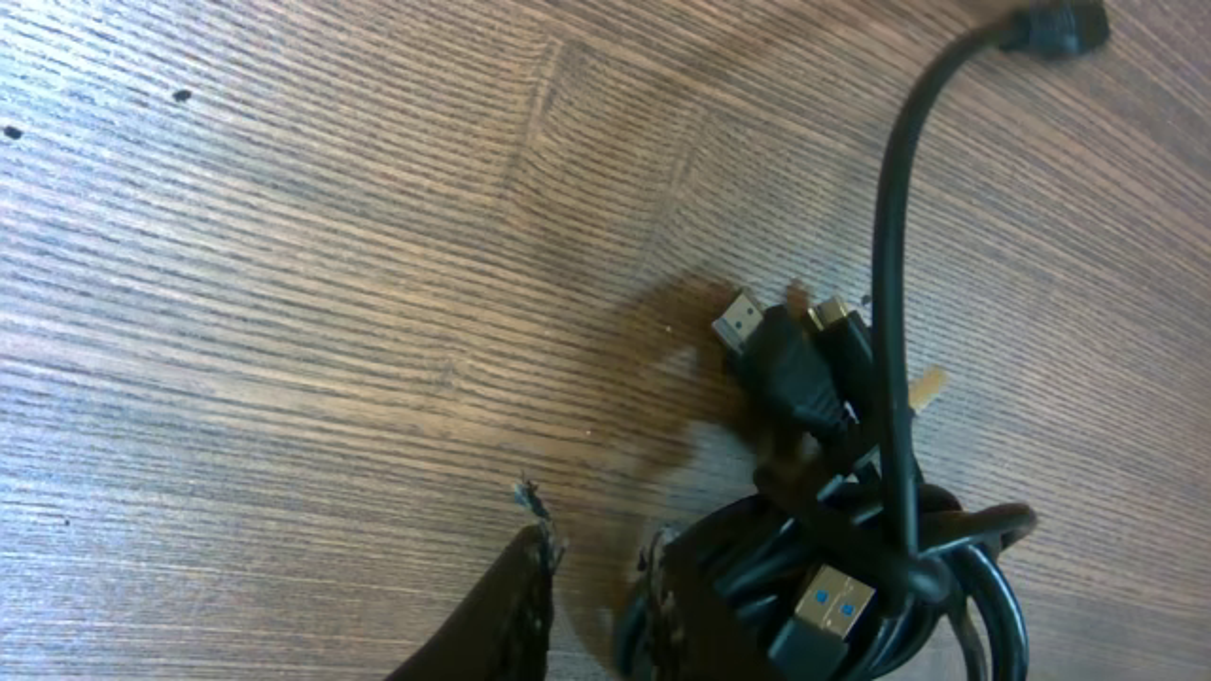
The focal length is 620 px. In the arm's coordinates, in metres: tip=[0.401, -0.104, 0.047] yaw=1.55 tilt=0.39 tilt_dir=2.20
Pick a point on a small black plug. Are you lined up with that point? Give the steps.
Small black plug: pixel (1053, 40)
Going straight down, the gripper lands at: (527, 428)
Error right in the image ≈ 0.149 m
Error up in the image ≈ 0.099 m
Image right, in the arm's axes = (cos(yaw), sin(yaw)) = (cos(1.55), sin(1.55)) = (0.021, 1.000)
Image up, in the arm's axes = (-sin(yaw), cos(yaw)) = (-1.000, 0.021)
Move = error right × image right + error up × image up = 0.149 × (0.021, 1.000) + 0.099 × (-1.000, 0.021) = (-0.096, 0.151) m
New position = tip + move = (0.401, -0.104) + (-0.096, 0.151) = (0.305, 0.047) m
Distance to move = √((-0.096)² + 0.151²) = 0.179 m
Lined up (within 0.02 m)? 0.179 ≥ 0.02, so no
